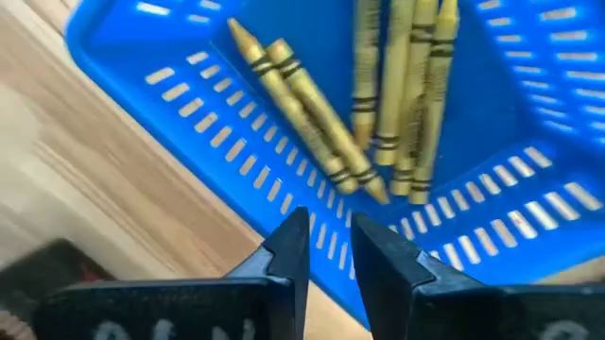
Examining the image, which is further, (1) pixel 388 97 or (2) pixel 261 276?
(1) pixel 388 97

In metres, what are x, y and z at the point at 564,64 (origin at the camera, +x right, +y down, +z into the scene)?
(0.088, -0.036, 0.104)

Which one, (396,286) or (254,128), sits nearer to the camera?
(396,286)

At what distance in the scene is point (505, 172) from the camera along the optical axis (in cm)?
14.3

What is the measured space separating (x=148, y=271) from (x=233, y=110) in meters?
0.145

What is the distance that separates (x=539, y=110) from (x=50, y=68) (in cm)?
22.6

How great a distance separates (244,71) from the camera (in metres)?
0.139

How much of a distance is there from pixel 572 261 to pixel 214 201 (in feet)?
0.539

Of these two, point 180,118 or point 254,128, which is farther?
point 254,128

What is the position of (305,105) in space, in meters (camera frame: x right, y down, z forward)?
(-0.001, -0.030, 0.141)

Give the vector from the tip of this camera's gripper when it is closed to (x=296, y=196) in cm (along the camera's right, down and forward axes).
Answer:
(-1.6, -0.7, 2.5)

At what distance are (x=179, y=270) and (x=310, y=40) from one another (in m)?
0.167

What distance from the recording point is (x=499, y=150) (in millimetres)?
146

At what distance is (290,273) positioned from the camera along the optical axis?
6.4 cm

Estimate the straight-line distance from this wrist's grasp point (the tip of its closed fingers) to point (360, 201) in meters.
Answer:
0.059

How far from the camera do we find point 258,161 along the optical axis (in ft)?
0.412

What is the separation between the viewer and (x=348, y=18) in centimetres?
12.5

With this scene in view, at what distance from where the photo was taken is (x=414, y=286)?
61 millimetres

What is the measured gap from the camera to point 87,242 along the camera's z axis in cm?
20.0

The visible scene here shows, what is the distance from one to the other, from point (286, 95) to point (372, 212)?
7.8 cm

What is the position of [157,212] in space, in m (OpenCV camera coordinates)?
(-0.090, 0.025, 0.182)

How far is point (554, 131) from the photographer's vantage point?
132 millimetres

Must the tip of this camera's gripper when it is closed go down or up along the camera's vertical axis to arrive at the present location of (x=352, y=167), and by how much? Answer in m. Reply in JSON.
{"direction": "up", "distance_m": 0.020}

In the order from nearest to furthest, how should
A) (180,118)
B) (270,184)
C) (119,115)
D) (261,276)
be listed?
1. (261,276)
2. (180,118)
3. (270,184)
4. (119,115)

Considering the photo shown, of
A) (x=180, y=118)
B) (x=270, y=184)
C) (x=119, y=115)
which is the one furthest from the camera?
(x=119, y=115)

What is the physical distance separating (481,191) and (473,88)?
4.9 cm

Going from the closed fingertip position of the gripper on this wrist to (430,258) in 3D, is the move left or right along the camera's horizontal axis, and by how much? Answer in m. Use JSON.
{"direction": "right", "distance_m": 0.018}
